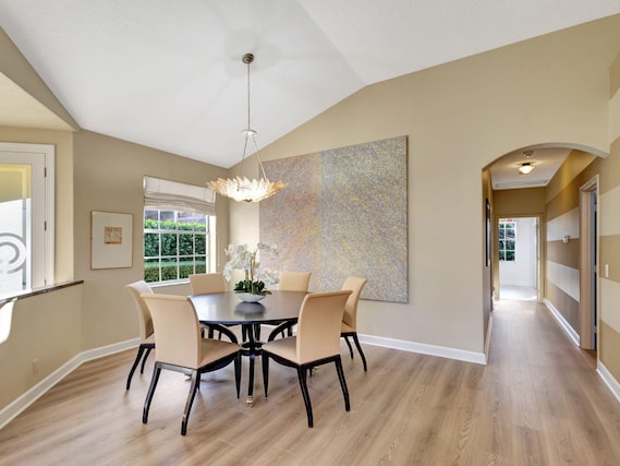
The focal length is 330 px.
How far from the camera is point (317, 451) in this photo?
6.82ft

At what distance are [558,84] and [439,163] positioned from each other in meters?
1.27

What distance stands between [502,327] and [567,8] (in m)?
4.33

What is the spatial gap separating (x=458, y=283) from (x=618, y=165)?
1.74 m

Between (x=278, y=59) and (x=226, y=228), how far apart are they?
3.00 meters

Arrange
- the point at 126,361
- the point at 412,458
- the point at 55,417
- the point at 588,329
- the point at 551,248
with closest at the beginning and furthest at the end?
the point at 412,458 → the point at 55,417 → the point at 126,361 → the point at 588,329 → the point at 551,248

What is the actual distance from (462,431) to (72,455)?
2.58 metres

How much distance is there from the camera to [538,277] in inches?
316

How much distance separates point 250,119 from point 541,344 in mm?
4954

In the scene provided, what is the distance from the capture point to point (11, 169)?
11.0 feet

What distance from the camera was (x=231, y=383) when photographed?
3064 mm

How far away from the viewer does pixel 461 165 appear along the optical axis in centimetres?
380

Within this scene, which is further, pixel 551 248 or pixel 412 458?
pixel 551 248

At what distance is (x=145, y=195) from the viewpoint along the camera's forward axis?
4.30m

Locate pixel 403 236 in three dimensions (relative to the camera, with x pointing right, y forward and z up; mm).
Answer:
(1154, 4093, -41)

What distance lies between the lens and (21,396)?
2497 millimetres

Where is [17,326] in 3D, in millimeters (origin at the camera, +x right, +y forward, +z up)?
(-2369, 2538, -760)

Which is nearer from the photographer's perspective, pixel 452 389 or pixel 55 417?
pixel 55 417

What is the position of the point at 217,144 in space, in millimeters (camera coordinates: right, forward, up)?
(-1409, 4869, 1335)

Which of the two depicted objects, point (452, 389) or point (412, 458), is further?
point (452, 389)

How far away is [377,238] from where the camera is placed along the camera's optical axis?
4265mm

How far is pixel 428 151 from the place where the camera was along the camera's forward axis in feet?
13.1

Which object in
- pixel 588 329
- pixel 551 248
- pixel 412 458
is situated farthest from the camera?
pixel 551 248
